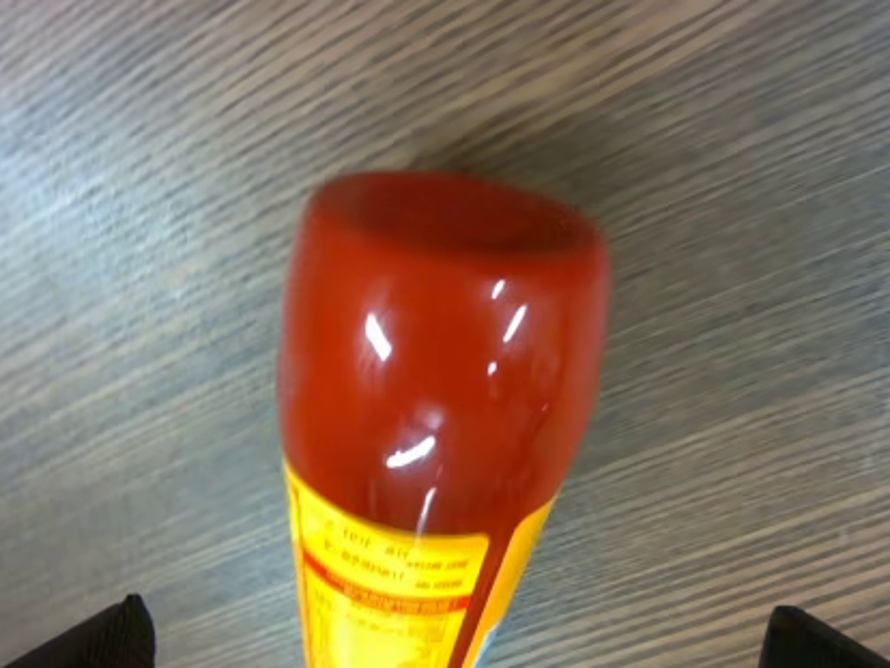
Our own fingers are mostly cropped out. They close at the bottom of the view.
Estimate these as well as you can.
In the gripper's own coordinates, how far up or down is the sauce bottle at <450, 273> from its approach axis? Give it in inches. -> It's 1.7 inches up.
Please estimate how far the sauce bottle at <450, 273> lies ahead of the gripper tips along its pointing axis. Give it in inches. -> It's 1.2 inches.
